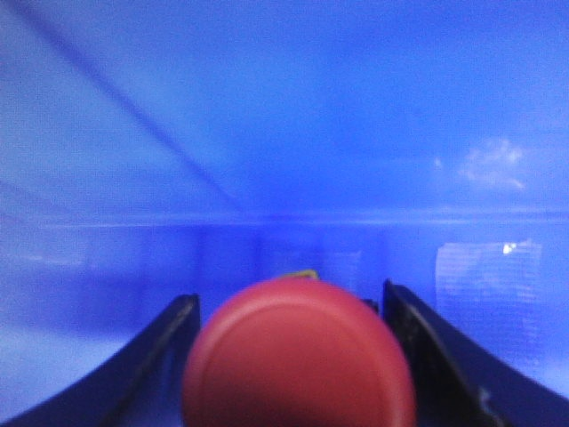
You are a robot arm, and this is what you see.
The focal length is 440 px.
Could you estimate how far pixel (525,52) is from the camera? Tell me briefly.
0.066 m or so.
is pixel (421,245) more distant from the lens than pixel (276,61)
(Y/N)
Y
Of pixel (550,238) and pixel (261,121), which has the smaller depth? Answer in a sentence.
Pixel (261,121) is in front.
So how far away from us is pixel (330,364) in this picture? Answer in a sentence.
It's about 0.071 m away.
How long would a straight line from pixel (421,245) to pixel (550,238) be? Tell me briefly.
~0.039 m
Estimate the distance from the camera to pixel (522,128). Tell me briefly.
Close to 0.089 m.
